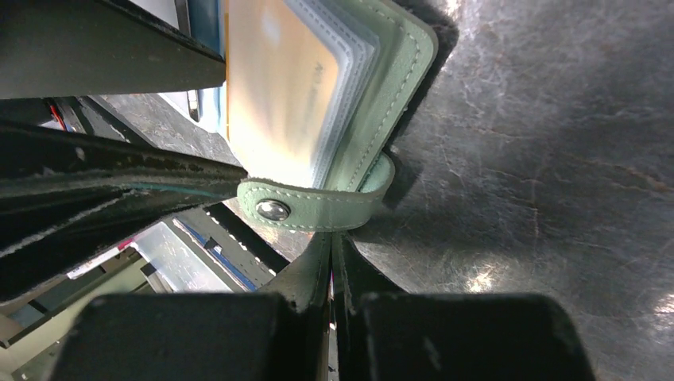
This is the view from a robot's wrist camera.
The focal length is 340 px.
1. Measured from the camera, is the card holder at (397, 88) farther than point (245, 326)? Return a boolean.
True
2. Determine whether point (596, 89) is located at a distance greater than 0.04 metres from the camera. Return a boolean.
True
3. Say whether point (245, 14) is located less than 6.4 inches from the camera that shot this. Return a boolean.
True
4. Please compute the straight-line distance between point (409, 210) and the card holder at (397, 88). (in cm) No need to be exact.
Approx. 5 centimetres
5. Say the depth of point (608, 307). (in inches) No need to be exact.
Approx. 3 inches
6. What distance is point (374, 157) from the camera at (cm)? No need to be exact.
Approx. 10 centimetres
